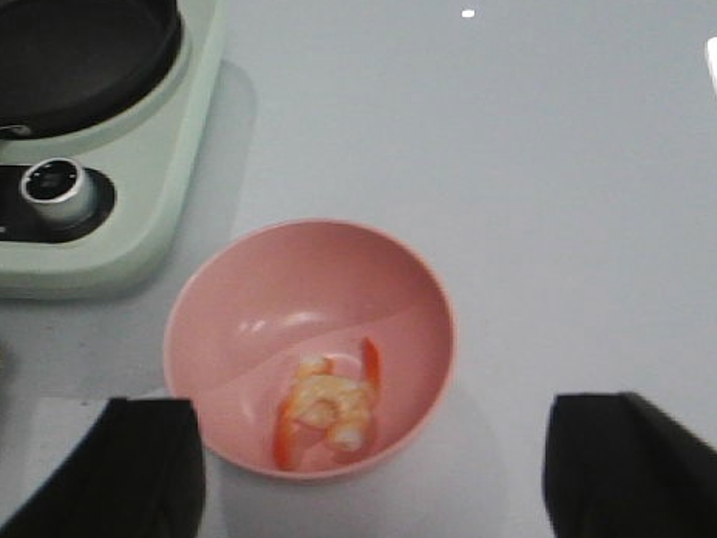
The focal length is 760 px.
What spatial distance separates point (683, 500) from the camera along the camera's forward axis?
87mm

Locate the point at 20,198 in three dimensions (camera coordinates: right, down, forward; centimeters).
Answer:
(-17.6, -3.7, 39.9)

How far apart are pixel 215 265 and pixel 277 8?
289 millimetres

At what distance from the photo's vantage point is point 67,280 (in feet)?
1.261

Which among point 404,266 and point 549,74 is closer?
point 404,266

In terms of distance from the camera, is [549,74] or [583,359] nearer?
[583,359]

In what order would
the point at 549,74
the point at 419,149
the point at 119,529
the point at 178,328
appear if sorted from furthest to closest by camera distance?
the point at 549,74
the point at 419,149
the point at 178,328
the point at 119,529

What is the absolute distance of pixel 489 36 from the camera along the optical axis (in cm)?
55.0

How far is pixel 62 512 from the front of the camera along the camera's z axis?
87 millimetres

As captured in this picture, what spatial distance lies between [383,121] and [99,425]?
0.423 metres

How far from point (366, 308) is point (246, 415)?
3.21 inches

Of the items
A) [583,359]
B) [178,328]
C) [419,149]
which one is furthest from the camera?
[419,149]

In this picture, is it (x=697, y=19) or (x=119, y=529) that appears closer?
(x=119, y=529)

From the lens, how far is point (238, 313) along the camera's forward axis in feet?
1.262

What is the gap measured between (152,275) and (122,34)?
0.160m

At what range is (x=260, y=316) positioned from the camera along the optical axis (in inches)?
15.48

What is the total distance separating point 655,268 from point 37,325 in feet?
1.139

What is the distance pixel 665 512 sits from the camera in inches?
3.44

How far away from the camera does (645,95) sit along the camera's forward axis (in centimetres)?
50.7

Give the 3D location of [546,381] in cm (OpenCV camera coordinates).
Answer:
(9.6, 5.7, 39.1)

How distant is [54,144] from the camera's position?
16.57 inches

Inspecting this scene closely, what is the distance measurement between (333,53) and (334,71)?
2.1 cm

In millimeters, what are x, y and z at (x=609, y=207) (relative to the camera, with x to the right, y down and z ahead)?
(150, -36, 454)
